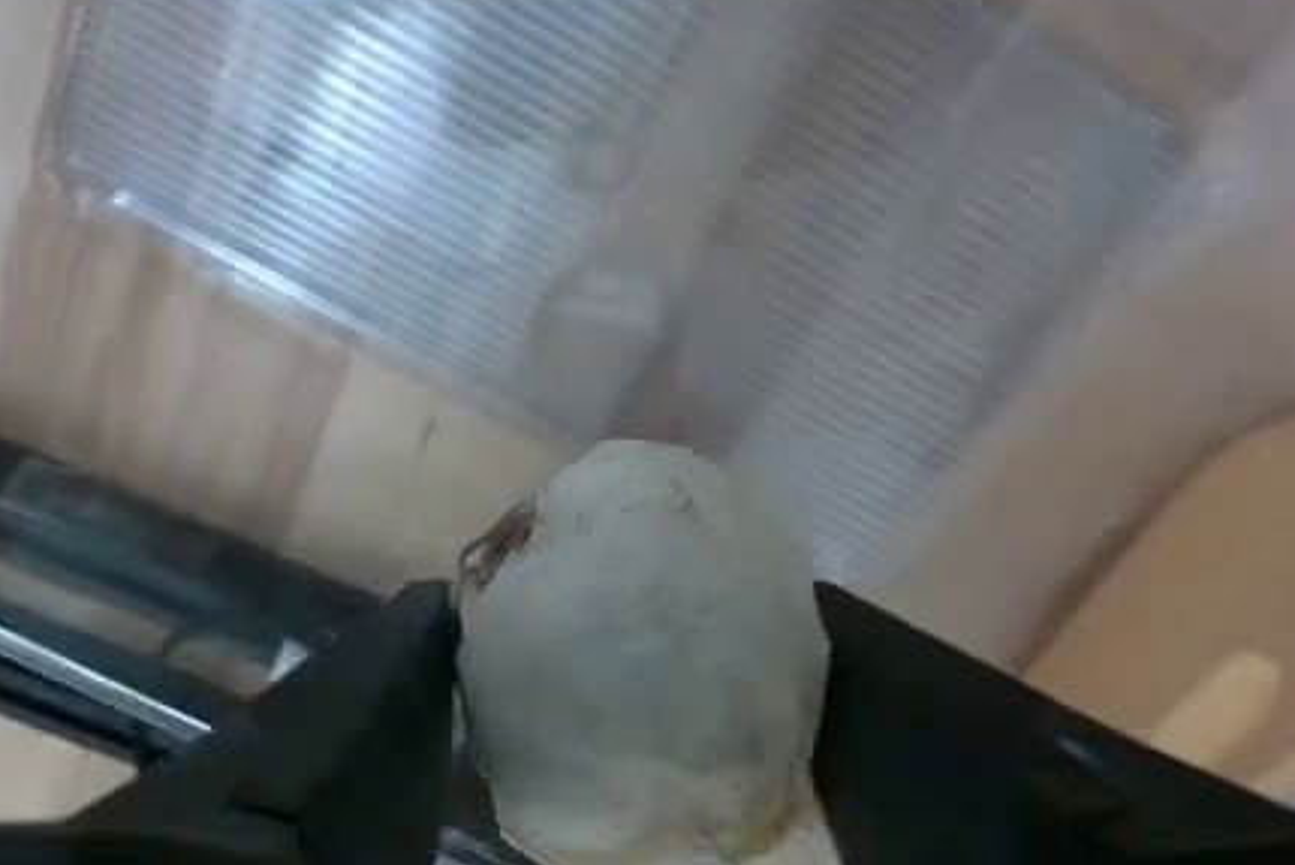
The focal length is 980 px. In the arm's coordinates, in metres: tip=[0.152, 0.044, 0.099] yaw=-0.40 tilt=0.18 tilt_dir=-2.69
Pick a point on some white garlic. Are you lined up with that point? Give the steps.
White garlic: pixel (642, 676)
Where the gripper would land: (645, 309)
Offset right in the image ≈ 0.002 m
Offset up in the image ≈ 0.011 m, after correcting for the viewing angle (in raw pixels, the point is below the landing spot)
Image right, in the arm's axes = (cos(yaw), sin(yaw)) = (cos(-0.40), sin(-0.40)) = (0.921, -0.389)
Image up, in the arm's axes = (-sin(yaw), cos(yaw)) = (0.389, 0.921)
Move = offset right × image right + offset up × image up = 0.002 × (0.921, -0.389) + 0.011 × (0.389, 0.921) = (0.006, 0.009) m
New position = tip + move = (0.152, 0.044) + (0.006, 0.009) = (0.158, 0.053) m
Length of the move = √(0.006² + 0.009²) = 0.011 m
Lined up (within 0.02 m)? 0.011 < 0.02, so yes
